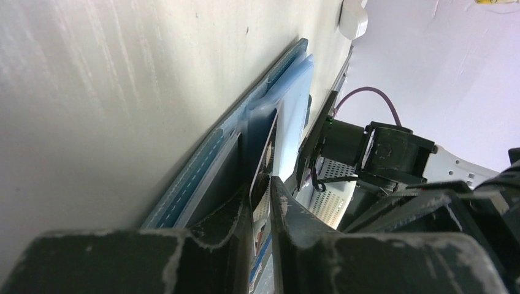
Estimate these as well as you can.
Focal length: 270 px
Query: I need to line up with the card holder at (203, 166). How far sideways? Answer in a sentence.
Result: The left-right offset of the card holder at (203, 166) with respect to the end effector is 19 millimeters left.
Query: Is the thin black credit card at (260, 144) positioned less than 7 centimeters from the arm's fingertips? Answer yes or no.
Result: yes
